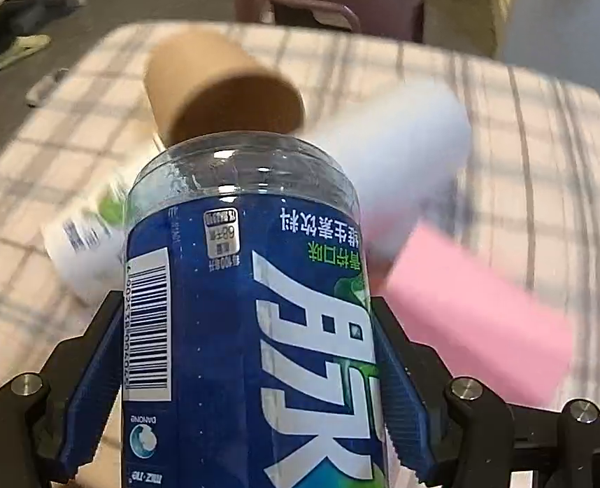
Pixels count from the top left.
At which pixel can you see a white cup, and how far away, in inches?
(402,153), 8 inches
Find a checked tablecloth. Give the pixel, then the depth in inches.
(598,209), 10 inches
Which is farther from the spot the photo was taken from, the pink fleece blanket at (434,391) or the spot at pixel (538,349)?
not in frame
